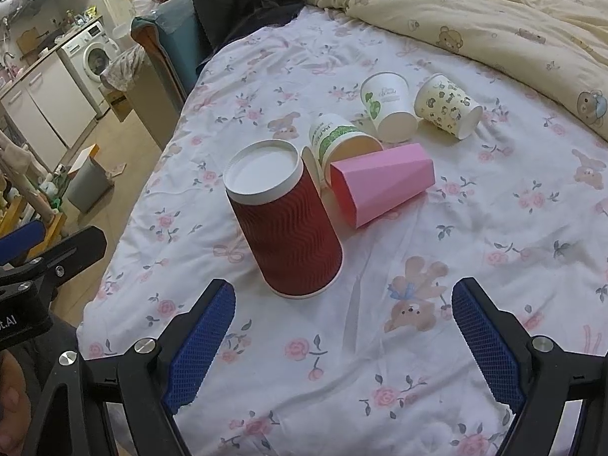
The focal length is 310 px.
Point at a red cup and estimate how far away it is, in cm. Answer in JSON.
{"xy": [285, 226], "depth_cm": 21.7}
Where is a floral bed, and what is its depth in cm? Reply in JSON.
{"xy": [406, 406], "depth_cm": 18.4}
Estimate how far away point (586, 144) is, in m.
0.307
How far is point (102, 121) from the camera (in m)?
1.966
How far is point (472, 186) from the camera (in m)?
0.322
